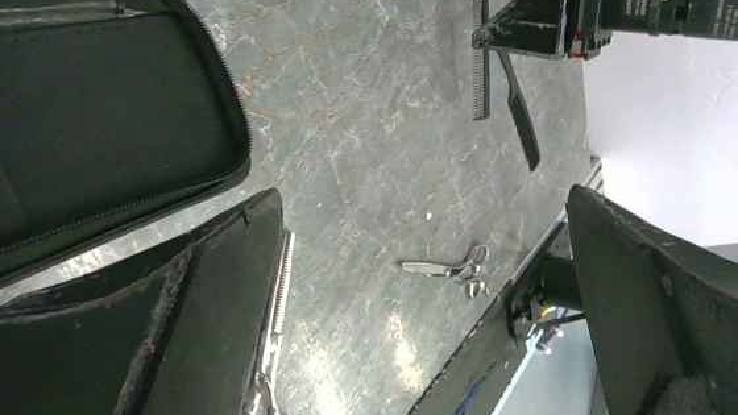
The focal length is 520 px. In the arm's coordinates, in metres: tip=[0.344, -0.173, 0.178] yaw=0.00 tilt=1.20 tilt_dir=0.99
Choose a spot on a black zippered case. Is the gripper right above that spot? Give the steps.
Black zippered case: pixel (124, 129)
Going straight down, the gripper lands at: (163, 176)
Gap right in the picture: about -0.015 m
Gap up in the picture: about 0.021 m
Picture right, in the arm's axes = (cos(yaw), sin(yaw)) = (cos(0.00), sin(0.00)) = (1.000, 0.000)
Picture up, in the arm's axes = (-sin(yaw), cos(yaw)) = (0.000, 1.000)
Move = gap right * picture right + gap up * picture up = -0.015 * (1.000, 0.000) + 0.021 * (0.000, 1.000) = (-0.015, 0.021) m
New position = tip + move = (0.344, -0.173) + (-0.015, 0.021) = (0.329, -0.152) m
Length of the move = sqrt((-0.015)^2 + 0.021^2) = 0.026 m
Lined up (within 0.02 m)? 0.026 >= 0.02, so no
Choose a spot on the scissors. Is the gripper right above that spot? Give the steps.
Scissors: pixel (464, 273)
Going straight down, the gripper lands at: (163, 176)
Gap right in the picture: about 0.318 m
Gap up in the picture: about -0.116 m
Picture right, in the arm's axes = (cos(yaw), sin(yaw)) = (cos(0.00), sin(0.00)) = (1.000, 0.000)
Picture up, in the arm's axes = (-sin(yaw), cos(yaw)) = (0.000, 1.000)
Move = gap right * picture right + gap up * picture up = 0.318 * (1.000, 0.000) + (-0.116) * (0.000, 1.000) = (0.318, -0.116) m
New position = tip + move = (0.344, -0.173) + (0.318, -0.116) = (0.662, -0.289) m
Length of the move = sqrt(0.318^2 + (-0.116)^2) = 0.338 m
Lined up (within 0.02 m)? 0.338 >= 0.02, so no
